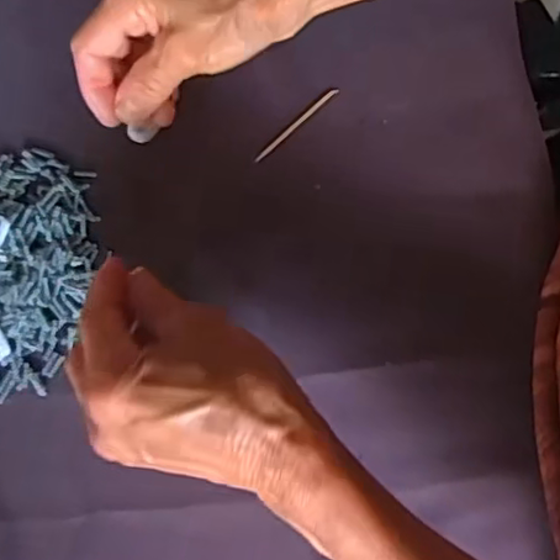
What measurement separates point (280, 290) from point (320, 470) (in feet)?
0.383

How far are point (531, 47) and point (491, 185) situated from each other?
0.106 m

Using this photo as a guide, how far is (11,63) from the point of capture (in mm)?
412

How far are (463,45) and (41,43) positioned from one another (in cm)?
24.0

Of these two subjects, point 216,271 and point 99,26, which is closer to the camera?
point 99,26

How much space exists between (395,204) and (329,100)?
0.068 m

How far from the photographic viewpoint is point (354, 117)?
39.4 cm

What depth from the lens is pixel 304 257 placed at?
38.1 cm

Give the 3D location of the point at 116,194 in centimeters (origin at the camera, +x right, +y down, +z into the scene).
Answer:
(-8.5, -4.6, 38.7)

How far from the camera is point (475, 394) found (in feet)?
1.204

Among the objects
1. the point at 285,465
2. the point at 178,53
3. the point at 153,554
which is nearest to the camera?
the point at 285,465

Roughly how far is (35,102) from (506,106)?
260mm

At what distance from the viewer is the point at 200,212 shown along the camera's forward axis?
0.382 metres

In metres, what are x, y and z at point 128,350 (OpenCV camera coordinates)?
(-0.060, 0.027, 0.304)

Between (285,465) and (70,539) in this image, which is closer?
(285,465)

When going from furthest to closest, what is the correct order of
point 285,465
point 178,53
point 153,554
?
1. point 153,554
2. point 178,53
3. point 285,465

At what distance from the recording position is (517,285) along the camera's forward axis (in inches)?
14.79

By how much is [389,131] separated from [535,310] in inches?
4.75

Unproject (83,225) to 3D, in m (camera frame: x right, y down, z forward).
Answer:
(-0.101, -0.029, 0.384)

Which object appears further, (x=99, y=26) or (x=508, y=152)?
(x=508, y=152)

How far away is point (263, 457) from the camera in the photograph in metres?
0.287

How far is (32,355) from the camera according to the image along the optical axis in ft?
1.224

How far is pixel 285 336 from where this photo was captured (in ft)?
1.221
